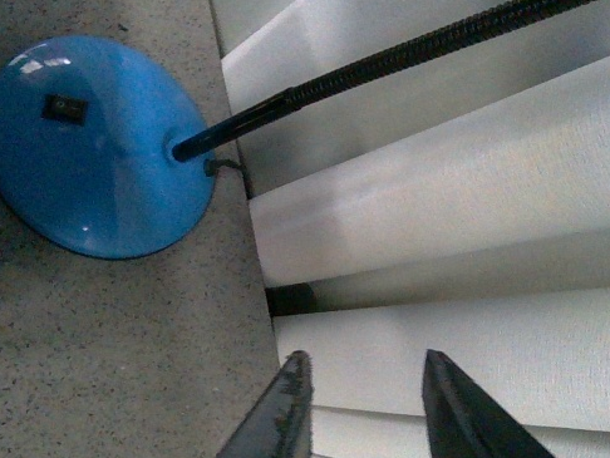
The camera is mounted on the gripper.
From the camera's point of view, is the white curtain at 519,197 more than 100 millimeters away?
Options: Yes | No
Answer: Yes
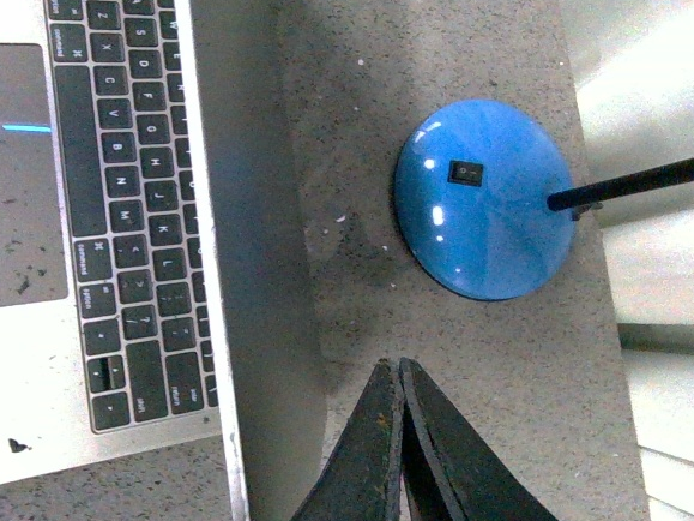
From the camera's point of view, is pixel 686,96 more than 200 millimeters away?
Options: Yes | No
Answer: Yes
